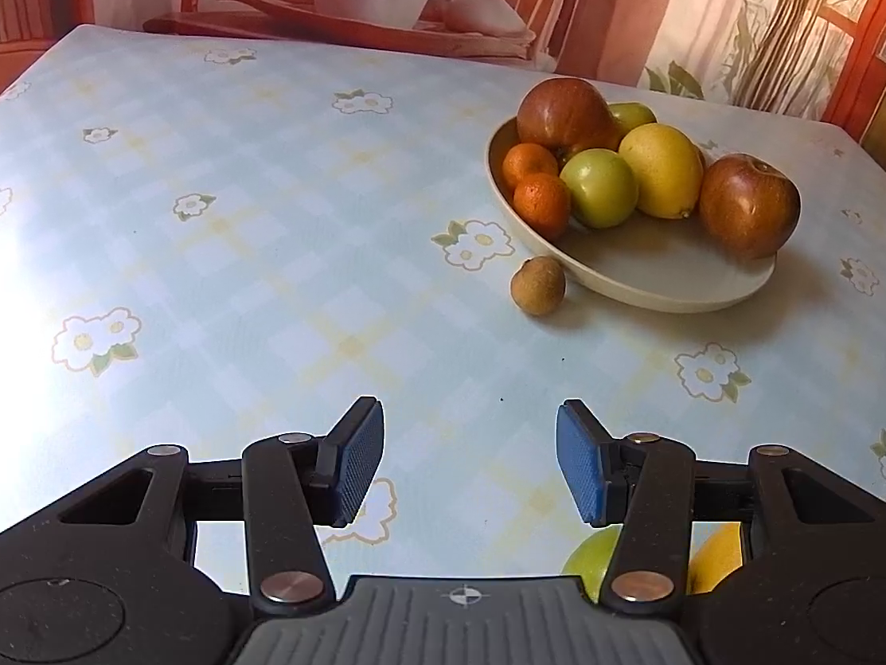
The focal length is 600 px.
Query: If y counts upward from the bottom of the image, does min(y of the lemon at 666,164, y of the small brown fruit at 538,287) equal the y of the lemon at 666,164?
a. yes
b. no
Result: b.
Query: If the wrist turned the camera away from the lemon at 666,164, would it be turning left or right?
a. left
b. right
Result: a.
Query: Say someone nudges the pale plate at 653,265 straight away from the middle of the picture. Would it slide left or right?
a. right
b. left
Result: a.
Query: Zoomed in at the top of this image and scrolling down, which of the lemon at 666,164 or the small brown fruit at 538,287 comes into view first?
a. the lemon
b. the small brown fruit
Result: a.
